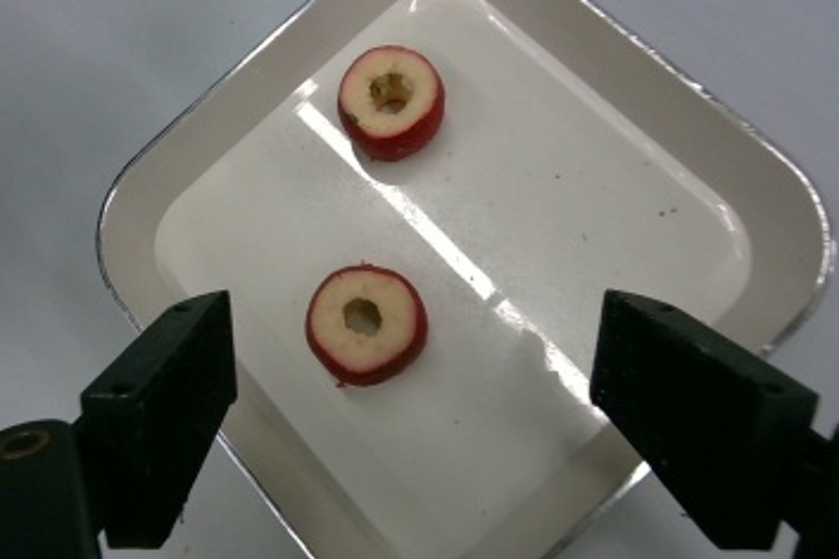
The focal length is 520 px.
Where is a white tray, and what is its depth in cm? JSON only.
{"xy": [593, 184], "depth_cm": 14.4}
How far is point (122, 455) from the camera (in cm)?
6.5
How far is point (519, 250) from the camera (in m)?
0.144
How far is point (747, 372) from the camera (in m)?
0.065
